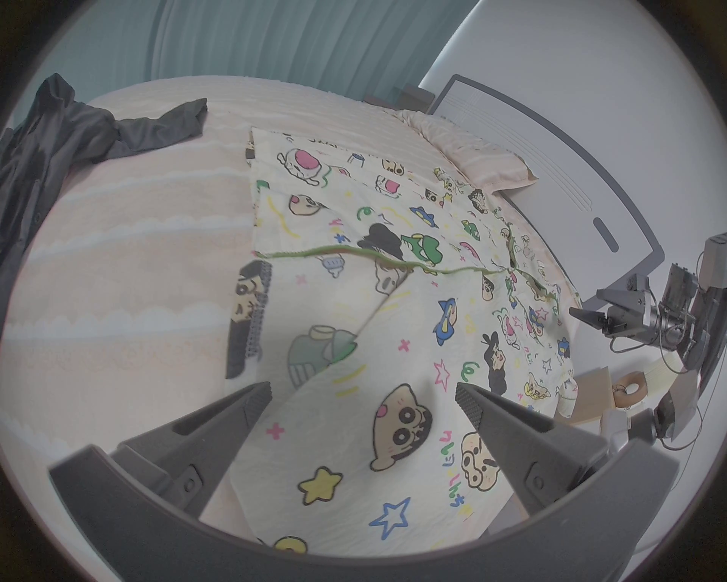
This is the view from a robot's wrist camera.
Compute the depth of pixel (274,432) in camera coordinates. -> 7.2 cm
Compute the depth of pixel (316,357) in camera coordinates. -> 10.7 cm
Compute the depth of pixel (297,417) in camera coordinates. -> 7.9 cm
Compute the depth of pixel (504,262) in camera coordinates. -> 30.8 cm
